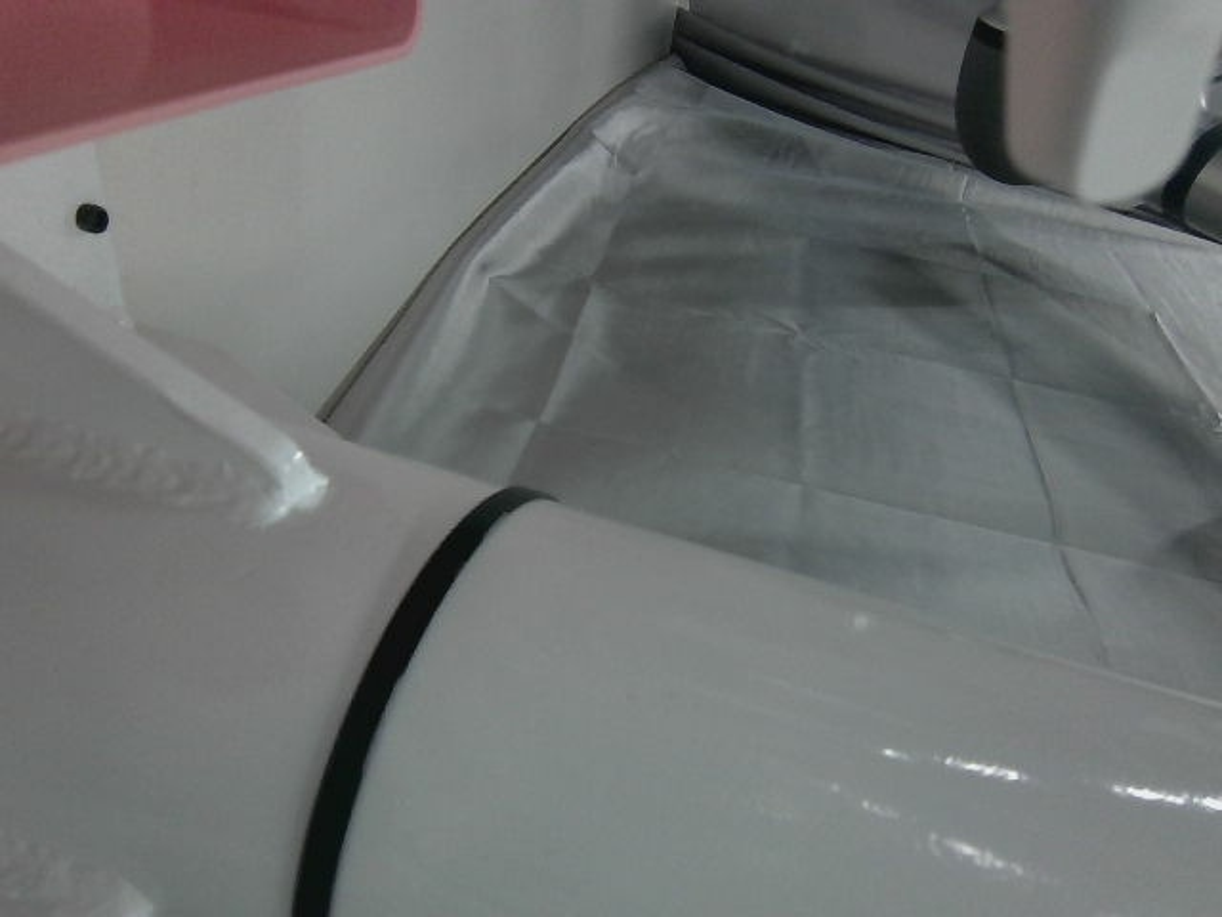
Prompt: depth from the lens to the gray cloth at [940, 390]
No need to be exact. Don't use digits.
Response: seventy-two centimetres

